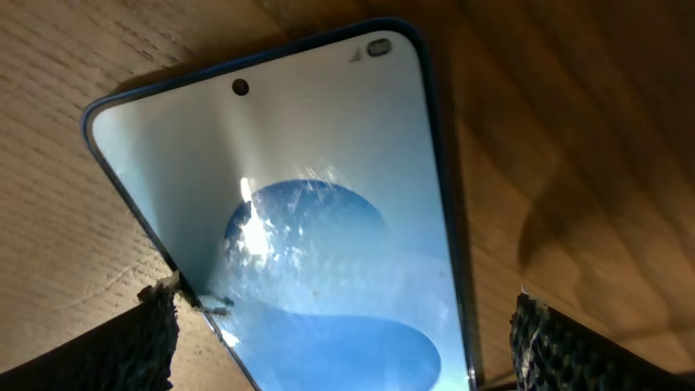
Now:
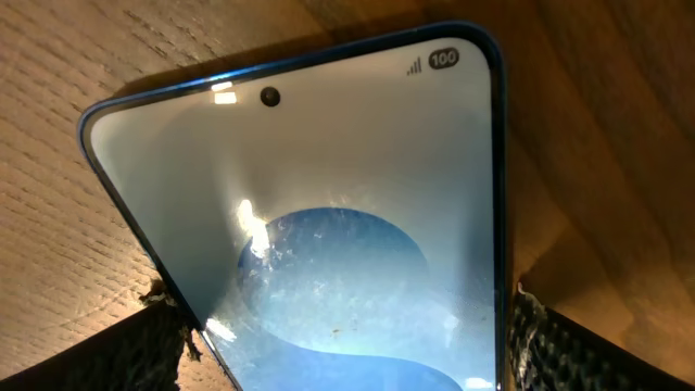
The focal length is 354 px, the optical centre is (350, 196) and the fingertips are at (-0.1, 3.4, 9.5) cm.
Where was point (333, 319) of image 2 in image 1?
[311, 283]
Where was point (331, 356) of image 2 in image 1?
[313, 317]
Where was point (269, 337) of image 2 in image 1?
[257, 303]
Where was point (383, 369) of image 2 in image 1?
[360, 326]
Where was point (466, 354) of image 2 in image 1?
[431, 309]
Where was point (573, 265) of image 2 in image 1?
[523, 227]
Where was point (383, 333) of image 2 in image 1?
[356, 293]
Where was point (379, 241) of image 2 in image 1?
[344, 208]
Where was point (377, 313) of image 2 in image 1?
[349, 274]
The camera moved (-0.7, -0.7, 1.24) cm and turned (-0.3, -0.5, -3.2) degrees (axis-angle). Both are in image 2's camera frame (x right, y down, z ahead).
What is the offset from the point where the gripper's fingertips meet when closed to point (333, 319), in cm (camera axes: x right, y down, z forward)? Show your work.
In image 1: (311, 283)
Lens distortion: small
With the camera's turn undone = (311, 283) rotated by (0.3, 0.5, 3.2) degrees = (309, 279)
Disparity in y = 279 - 319 = -40 px
Pixels from centre = 279 - 196 = 83 px
Depth = (focal length × move down - pixels from centre × move ahead) / disparity = (354 × (-0.7) - 83 × 1.24) / (-40) = (-247.8 - 102.92) / (-40) = -350.72 / (-40) = 8.8 cm
Right of the camera = (x - centre x) × depth / focal length = (333 - 350) × 8.8 / 354 = -0.4 cm
Down from the camera = (y - centre y) × depth / focal length = (319 - 196) × 8.8 / 354 = 3.1 cm
From the fingertips = (right, down, depth) - fingertips = (-0.4, 3.1, 8.8) - (-0.1, 3.4, 9.5) = (-0.3, -0.3, -0.7) cm
Is that point where the fingertips would close? yes
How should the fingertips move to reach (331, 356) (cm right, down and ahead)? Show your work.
In image 1: (313, 317)
Lens distortion: small
With the camera's turn undone = (313, 317) rotated by (0.3, 0.5, 3.2) degrees = (310, 313)
Disparity in y = 313 - 356 = -43 px
Pixels from centre = 313 - 196 = 117 px
Depth = (focal length × move down - pixels from centre × move ahead) / disparity = (354 × (-0.7) - 117 × 1.24) / (-43) = (-247.8 - 145.08) / (-43) = -392.88 / (-43) = 9.1 cm
Right of the camera = (x - centre x) × depth / focal length = (331 - 350) × 9.1 / 354 = -0.5 cm
Down from the camera = (y - centre y) × depth / focal length = (356 - 196) × 9.1 / 354 = 4.1 cm
From the fingertips = (right, down, depth) - fingertips = (-0.5, 4.1, 9.1) - (-0.1, 3.4, 9.5) = (-0.4, 0.7, -0.4) cm
Is that point where the fingertips would close? yes
